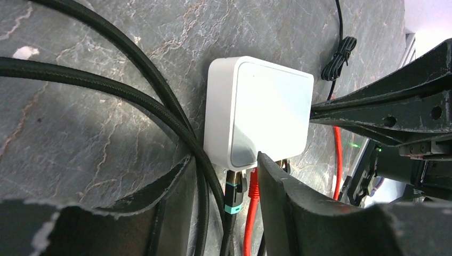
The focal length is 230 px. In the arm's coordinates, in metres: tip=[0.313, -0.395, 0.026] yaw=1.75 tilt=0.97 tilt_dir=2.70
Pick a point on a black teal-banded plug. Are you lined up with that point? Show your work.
Black teal-banded plug: pixel (235, 194)
Spot straight below the gripper: (226, 157)
Offset right in the picture ≈ 0.005 m
Offset up in the picture ≈ -0.025 m
Picture right, in the arm's axes = (cos(yaw), sin(yaw)) = (cos(1.75), sin(1.75)) = (-0.178, 0.984)
Picture up, in the arm's axes = (-sin(yaw), cos(yaw)) = (-0.984, -0.178)
Move = offset right × picture right + offset up × picture up = 0.005 × (-0.178, 0.984) + (-0.025) × (-0.984, -0.178) = (0.024, 0.009) m
Goal = tip + move = (0.313, -0.395) + (0.024, 0.009) = (0.337, -0.386) m
Distance to move = √(0.024² + 0.009²) = 0.026 m
Lined up (within 0.02 m)? 0.026 ≥ 0.02, so no
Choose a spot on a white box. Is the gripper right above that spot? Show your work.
White box: pixel (266, 106)
Spot straight below the gripper: (226, 157)
Offset right in the picture ≈ 0.025 m
Offset up in the picture ≈ 0.032 m
Picture right, in the arm's axes = (cos(yaw), sin(yaw)) = (cos(1.75), sin(1.75)) = (-0.178, 0.984)
Picture up, in the arm's axes = (-sin(yaw), cos(yaw)) = (-0.984, -0.178)
Move = offset right × picture right + offset up × picture up = 0.025 × (-0.178, 0.984) + 0.032 × (-0.984, -0.178) = (-0.036, 0.019) m
Goal = tip + move = (0.313, -0.395) + (-0.036, 0.019) = (0.277, -0.376) m
Distance to move = √((-0.036)² + 0.019²) = 0.041 m
Lined up (within 0.02 m)? 0.041 ≥ 0.02, so no
